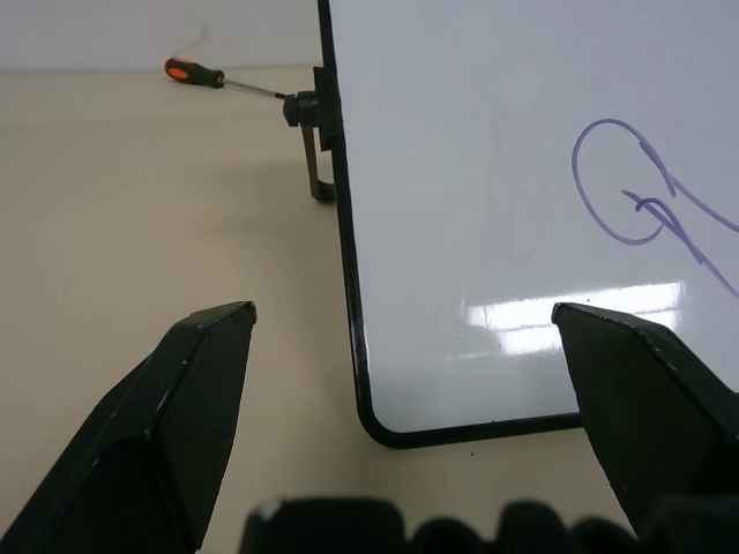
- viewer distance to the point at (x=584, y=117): 187mm
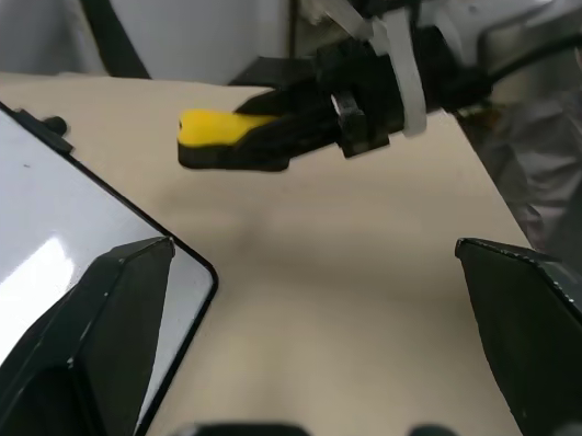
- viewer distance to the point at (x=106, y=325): 66mm
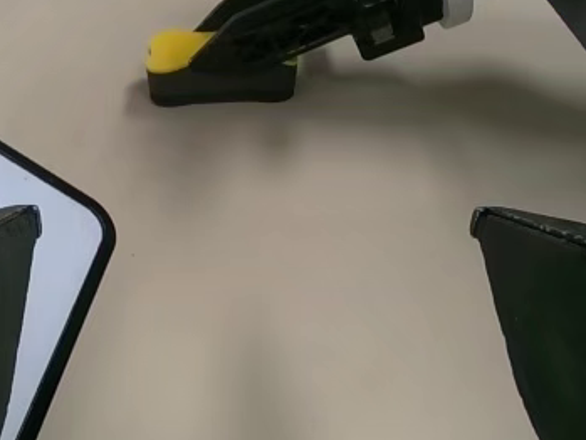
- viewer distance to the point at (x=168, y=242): 251mm
